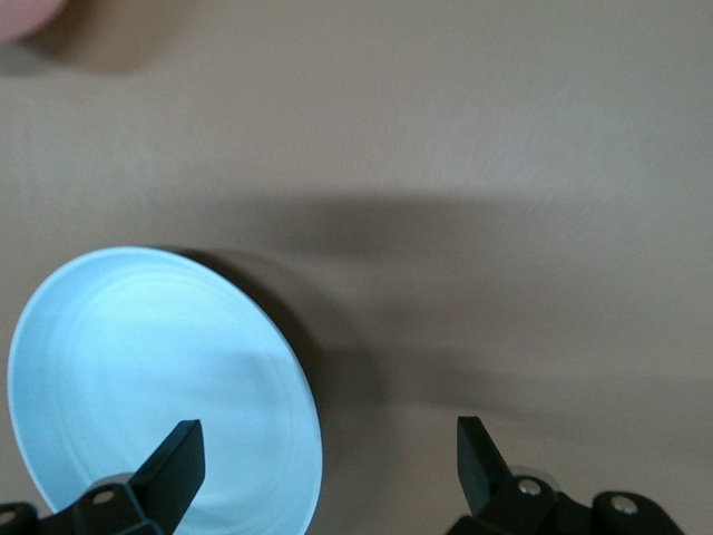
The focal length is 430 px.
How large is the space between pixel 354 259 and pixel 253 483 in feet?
0.482

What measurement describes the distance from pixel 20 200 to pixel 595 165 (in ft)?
1.069

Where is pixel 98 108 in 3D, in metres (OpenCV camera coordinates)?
(-0.149, -0.092, 0.244)

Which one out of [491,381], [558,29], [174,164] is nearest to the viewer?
[558,29]

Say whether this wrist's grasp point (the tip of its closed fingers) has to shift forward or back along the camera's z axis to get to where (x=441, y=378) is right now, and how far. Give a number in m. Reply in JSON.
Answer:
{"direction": "forward", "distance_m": 0.061}

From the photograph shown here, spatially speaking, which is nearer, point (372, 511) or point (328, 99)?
point (328, 99)

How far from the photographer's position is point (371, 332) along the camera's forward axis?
9.05 inches

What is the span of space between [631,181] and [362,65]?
0.136 metres

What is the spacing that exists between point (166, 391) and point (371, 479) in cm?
13.1

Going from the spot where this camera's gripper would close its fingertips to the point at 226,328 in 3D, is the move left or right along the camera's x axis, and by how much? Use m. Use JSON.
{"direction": "left", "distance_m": 0.062}

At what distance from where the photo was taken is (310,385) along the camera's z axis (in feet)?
0.795

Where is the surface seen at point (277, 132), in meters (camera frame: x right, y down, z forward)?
(-0.042, -0.071, 0.224)

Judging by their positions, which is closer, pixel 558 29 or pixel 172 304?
pixel 558 29

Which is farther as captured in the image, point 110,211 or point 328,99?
point 110,211

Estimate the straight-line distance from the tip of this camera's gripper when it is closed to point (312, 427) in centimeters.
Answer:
6.4

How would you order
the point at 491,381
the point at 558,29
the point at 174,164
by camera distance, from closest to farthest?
the point at 558,29 → the point at 491,381 → the point at 174,164

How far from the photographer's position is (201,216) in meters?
0.241

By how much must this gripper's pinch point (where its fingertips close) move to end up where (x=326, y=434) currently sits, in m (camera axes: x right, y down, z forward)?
(-0.008, 0.034, 0.081)

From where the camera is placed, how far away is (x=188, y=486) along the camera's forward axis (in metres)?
0.136

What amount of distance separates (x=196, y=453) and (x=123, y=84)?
0.206 meters

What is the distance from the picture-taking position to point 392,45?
0.205 m

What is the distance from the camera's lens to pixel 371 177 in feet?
0.711

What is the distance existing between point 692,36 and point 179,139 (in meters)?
0.246

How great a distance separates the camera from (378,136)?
0.213 metres

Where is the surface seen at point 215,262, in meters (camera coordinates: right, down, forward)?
(-0.081, -0.004, 0.244)

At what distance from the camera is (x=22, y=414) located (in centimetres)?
26.3

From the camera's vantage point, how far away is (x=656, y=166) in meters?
0.189
